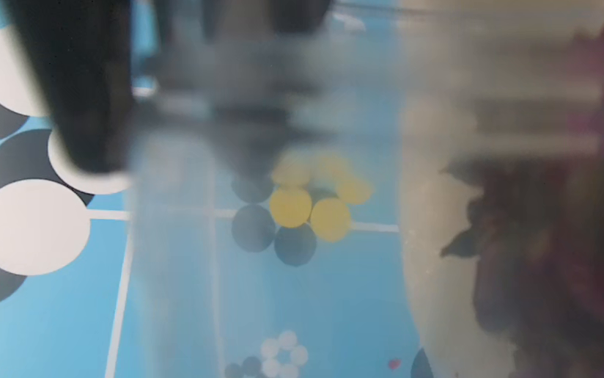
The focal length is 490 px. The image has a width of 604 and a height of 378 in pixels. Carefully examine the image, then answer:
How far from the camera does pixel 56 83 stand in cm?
7.4

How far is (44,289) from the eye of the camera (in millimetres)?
374

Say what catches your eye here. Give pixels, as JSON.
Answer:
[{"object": "jar", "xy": [483, 239]}]

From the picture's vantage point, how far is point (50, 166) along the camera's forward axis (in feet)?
1.237

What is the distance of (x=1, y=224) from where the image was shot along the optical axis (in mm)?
372

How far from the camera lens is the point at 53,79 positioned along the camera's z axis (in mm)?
74

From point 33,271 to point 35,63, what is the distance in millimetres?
333

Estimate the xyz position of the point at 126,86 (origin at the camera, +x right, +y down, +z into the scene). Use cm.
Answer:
(-2.3, -1.3, 7.9)

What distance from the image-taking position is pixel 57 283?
0.375 meters

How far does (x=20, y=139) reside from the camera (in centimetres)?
37.5

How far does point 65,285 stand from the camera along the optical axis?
0.376m

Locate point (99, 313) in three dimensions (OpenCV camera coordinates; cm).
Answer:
(-12.5, 7.7, 37.9)
